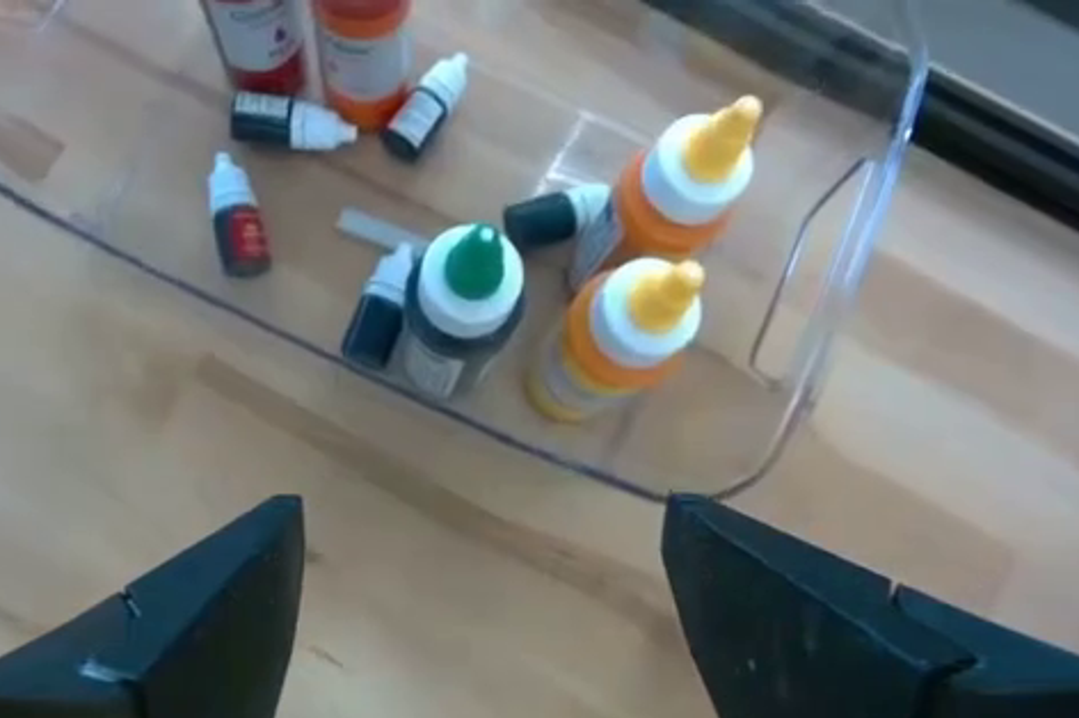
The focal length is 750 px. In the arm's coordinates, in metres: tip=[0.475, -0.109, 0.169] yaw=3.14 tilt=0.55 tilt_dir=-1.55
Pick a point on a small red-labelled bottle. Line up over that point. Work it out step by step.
Small red-labelled bottle: at (243, 250)
Where the gripper would land: (466, 550)
Offset right in the picture ≈ -0.082 m
Offset up in the picture ≈ 0.108 m
Picture right, in the arm's axes = (cos(yaw), sin(yaw)) = (cos(3.14), sin(3.14)) = (-1.000, 0.002)
Picture up, in the arm's axes = (-sin(yaw), cos(yaw)) = (-0.002, -1.000)
Move = offset right × picture right + offset up × picture up = -0.082 × (-1.000, 0.002) + 0.108 × (-0.002, -1.000) = (0.082, -0.108) m
New position = tip + move = (0.475, -0.109) + (0.082, -0.108) = (0.557, -0.217) m
Length of the move = √(0.082² + (-0.108)²) = 0.136 m
Lined up to begin with (within 0.02 m)? 0.136 ≥ 0.02, so no
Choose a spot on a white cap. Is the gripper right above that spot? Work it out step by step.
White cap: at (325, 133)
Where the gripper would land: (466, 550)
Offset right in the picture ≈ -0.055 m
Offset up in the picture ≈ 0.160 m
Picture right, in the arm's axes = (cos(yaw), sin(yaw)) = (cos(3.14), sin(3.14)) = (-1.000, 0.002)
Picture up, in the arm's axes = (-sin(yaw), cos(yaw)) = (-0.002, -1.000)
Move = offset right × picture right + offset up × picture up = -0.055 × (-1.000, 0.002) + 0.160 × (-0.002, -1.000) = (0.055, -0.160) m
New position = tip + move = (0.475, -0.109) + (0.055, -0.160) = (0.530, -0.269) m
Length of the move = √(0.055² + (-0.160)²) = 0.169 m
Lined up (within 0.02 m)? 0.169 ≥ 0.02, so no
